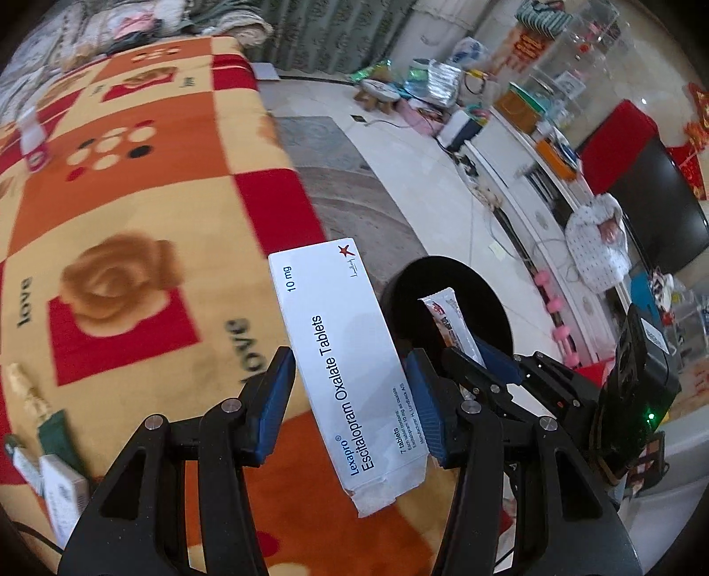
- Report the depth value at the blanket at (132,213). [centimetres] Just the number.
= 21.0
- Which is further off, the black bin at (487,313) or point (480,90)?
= point (480,90)
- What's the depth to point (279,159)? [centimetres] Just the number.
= 31.1
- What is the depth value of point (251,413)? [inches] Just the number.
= 3.0
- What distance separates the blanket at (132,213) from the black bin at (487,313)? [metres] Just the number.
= 0.467
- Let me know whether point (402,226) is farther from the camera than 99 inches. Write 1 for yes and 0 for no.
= 0
